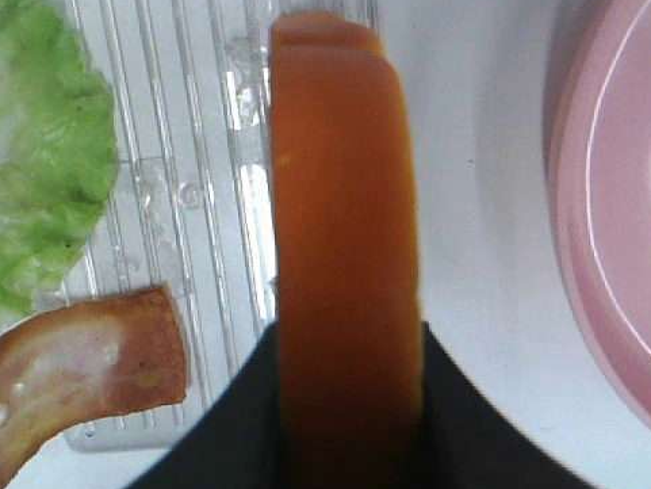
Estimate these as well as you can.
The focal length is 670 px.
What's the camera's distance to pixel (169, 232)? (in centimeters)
It's about 22.8cm away.
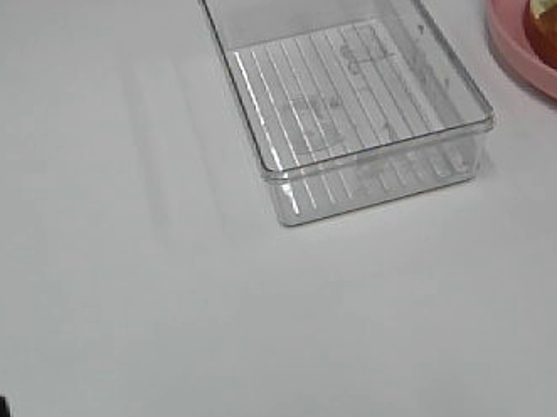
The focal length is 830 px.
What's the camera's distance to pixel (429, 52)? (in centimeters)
It's about 52.2cm away.
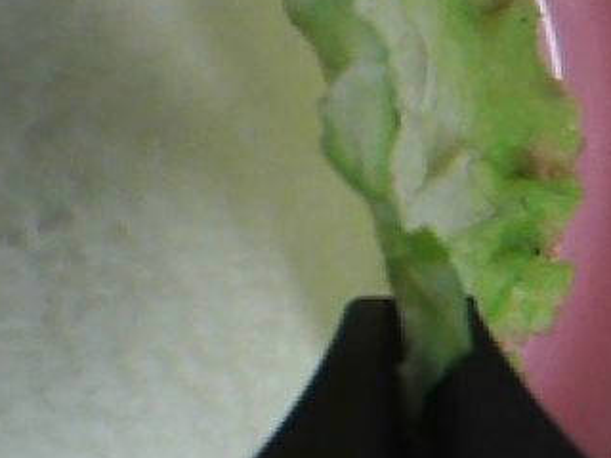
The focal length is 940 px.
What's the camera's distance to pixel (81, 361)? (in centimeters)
It's about 14.7cm away.
